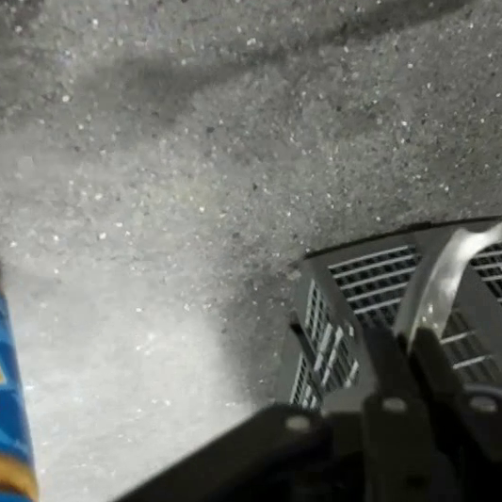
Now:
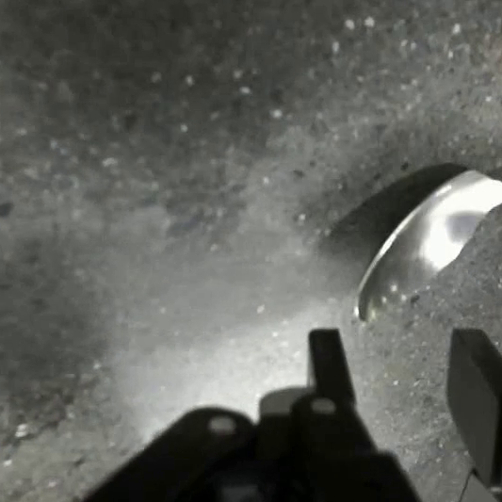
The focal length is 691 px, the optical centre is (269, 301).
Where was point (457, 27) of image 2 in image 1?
out of view
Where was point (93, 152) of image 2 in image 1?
out of view
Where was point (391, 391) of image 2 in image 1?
[198, 216]
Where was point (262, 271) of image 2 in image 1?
[64, 63]
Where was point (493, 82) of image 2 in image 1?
out of view
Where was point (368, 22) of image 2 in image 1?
out of view
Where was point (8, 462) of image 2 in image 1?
out of view
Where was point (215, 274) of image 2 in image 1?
[21, 54]
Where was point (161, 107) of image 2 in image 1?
out of view
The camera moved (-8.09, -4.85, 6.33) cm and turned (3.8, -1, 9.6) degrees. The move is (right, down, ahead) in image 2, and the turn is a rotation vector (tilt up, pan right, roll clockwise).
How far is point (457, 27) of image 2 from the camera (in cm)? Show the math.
Match in image 1: out of view, so can't triangulate
Depth by eye ≈ 17.2 cm
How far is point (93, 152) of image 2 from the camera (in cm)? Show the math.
Match in image 1: out of view, so can't triangulate
Depth by eye ≈ 15.0 cm
